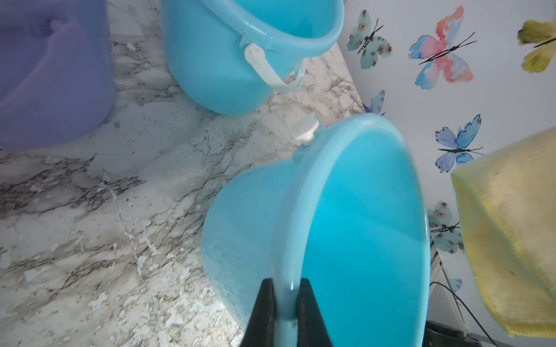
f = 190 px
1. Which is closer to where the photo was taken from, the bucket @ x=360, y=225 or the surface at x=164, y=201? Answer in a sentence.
The bucket @ x=360, y=225 and the surface at x=164, y=201 differ in depth, and the closer of them is the bucket @ x=360, y=225.
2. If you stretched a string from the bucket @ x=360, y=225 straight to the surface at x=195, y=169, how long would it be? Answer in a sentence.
The bucket @ x=360, y=225 and the surface at x=195, y=169 sit about 227 millimeters from each other.
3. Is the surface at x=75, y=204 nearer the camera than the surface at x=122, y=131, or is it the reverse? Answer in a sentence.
Of the surface at x=75, y=204 and the surface at x=122, y=131, nearest the camera position is the surface at x=75, y=204.
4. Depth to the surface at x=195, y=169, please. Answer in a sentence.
The surface at x=195, y=169 sits 277 millimeters from the camera.
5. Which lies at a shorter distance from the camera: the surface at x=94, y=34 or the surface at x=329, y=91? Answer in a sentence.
For the surface at x=94, y=34 versus the surface at x=329, y=91, closer to the camera is the surface at x=94, y=34.
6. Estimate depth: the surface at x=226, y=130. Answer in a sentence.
From where the picture was taken, the surface at x=226, y=130 is about 315 millimeters away.
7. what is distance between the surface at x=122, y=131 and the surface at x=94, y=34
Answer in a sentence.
Between the surface at x=122, y=131 and the surface at x=94, y=34, the distance is 125 millimeters.
